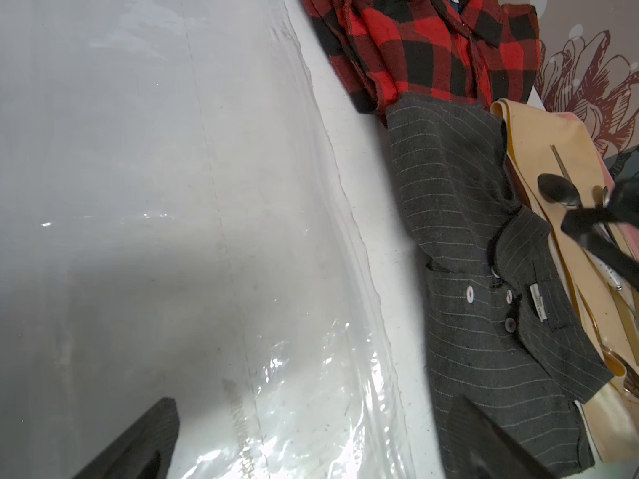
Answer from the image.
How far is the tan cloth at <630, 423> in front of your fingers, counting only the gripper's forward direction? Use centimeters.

11.9 cm.

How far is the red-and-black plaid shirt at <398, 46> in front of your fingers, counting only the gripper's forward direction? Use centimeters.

23.9 cm.

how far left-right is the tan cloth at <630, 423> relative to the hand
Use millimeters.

328 mm right.

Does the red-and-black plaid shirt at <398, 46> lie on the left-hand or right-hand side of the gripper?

Right.

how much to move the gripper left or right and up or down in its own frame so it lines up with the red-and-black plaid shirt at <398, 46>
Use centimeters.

7.8 cm right; 12.4 cm up.

